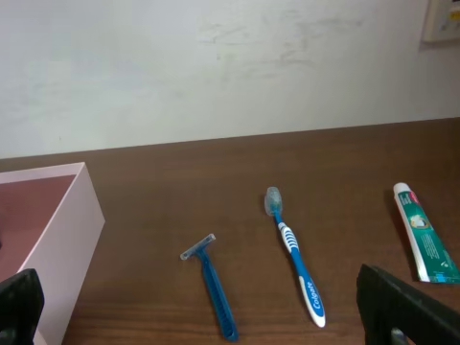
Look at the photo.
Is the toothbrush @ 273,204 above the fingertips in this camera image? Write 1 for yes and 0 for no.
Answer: 1
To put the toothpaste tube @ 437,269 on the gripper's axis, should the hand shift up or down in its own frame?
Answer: down
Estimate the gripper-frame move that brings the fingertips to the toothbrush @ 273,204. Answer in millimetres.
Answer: 101 mm right, 126 mm down and 262 mm forward
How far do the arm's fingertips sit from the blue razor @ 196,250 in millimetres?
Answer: about 257 mm
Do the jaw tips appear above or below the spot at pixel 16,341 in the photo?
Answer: above
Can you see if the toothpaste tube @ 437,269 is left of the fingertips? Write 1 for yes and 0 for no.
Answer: 0
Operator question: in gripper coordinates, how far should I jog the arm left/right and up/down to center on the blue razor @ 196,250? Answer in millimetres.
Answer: 5 mm right and 153 mm down
